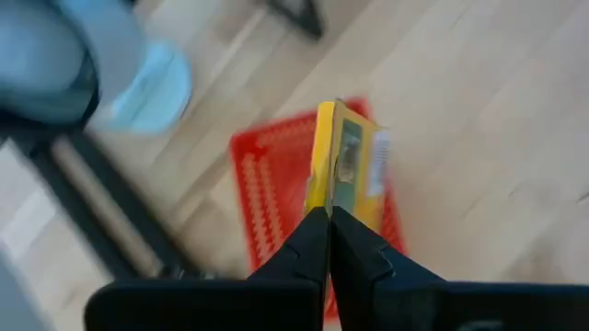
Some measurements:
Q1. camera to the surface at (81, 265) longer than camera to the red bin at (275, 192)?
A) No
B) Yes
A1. B

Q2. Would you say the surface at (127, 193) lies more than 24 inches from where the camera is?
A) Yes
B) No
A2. B

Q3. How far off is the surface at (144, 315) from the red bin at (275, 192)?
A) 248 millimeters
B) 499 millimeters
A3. A

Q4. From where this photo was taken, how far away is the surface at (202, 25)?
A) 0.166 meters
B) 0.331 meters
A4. B

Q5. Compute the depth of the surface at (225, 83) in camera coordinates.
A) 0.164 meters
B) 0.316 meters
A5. B

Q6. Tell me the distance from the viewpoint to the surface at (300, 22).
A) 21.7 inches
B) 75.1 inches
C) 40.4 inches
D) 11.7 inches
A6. D

